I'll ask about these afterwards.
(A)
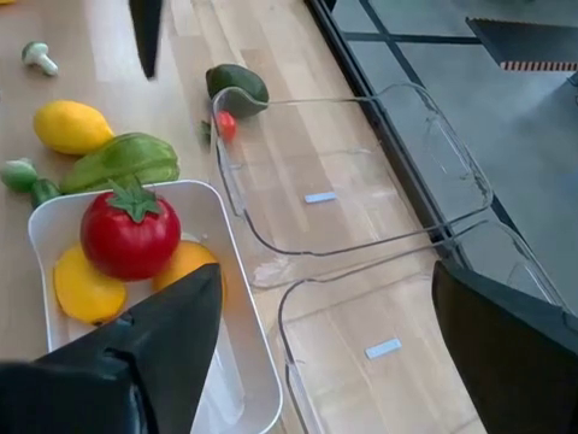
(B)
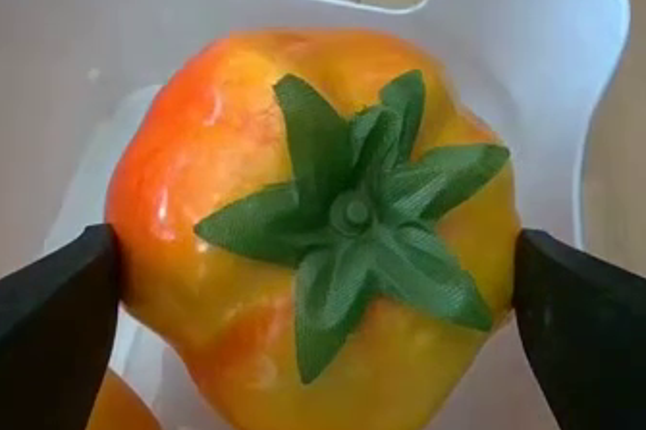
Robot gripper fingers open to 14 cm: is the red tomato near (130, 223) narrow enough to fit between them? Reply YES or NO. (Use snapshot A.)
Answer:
YES.
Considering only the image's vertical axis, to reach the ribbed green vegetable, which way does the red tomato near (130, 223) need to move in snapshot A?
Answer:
up
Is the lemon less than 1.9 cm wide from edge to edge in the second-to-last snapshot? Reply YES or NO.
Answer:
NO.
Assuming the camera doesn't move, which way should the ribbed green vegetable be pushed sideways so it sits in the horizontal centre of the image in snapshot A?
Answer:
right
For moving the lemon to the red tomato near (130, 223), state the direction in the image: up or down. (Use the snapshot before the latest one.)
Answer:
down
